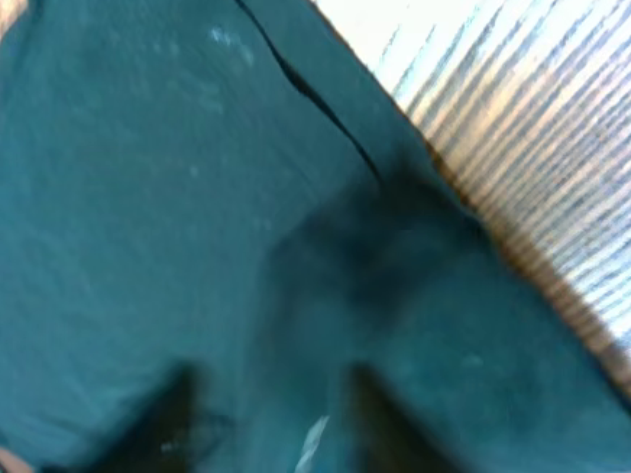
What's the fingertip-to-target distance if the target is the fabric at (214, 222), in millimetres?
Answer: 85
